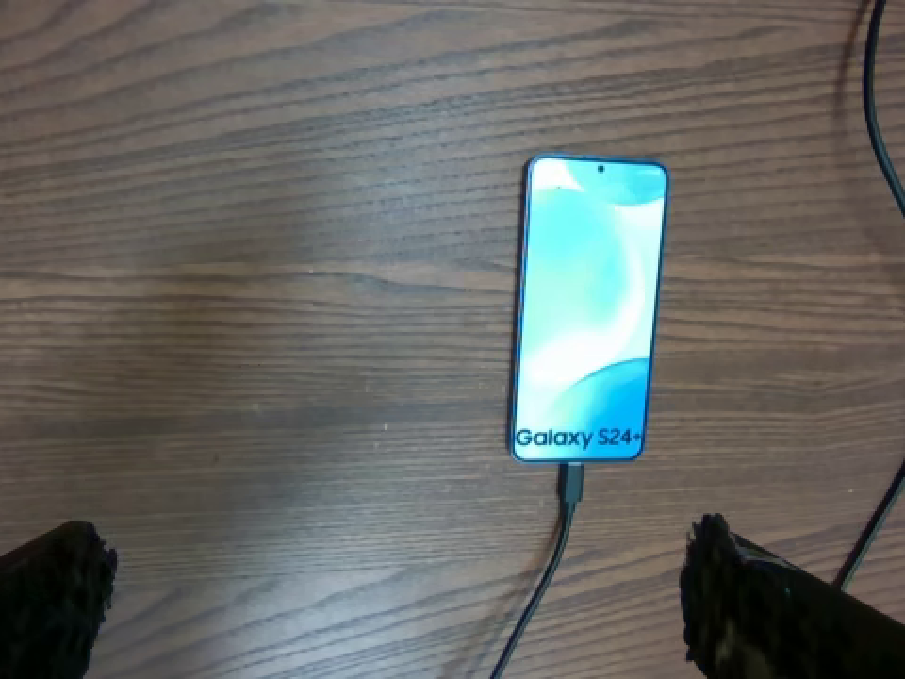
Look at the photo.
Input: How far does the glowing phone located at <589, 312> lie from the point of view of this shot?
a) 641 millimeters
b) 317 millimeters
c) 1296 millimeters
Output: b)
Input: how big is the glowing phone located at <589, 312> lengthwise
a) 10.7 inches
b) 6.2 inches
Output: b)
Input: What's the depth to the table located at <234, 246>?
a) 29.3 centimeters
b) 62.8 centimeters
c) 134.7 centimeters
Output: a)
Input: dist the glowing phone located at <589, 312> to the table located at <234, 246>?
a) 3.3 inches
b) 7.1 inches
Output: b)
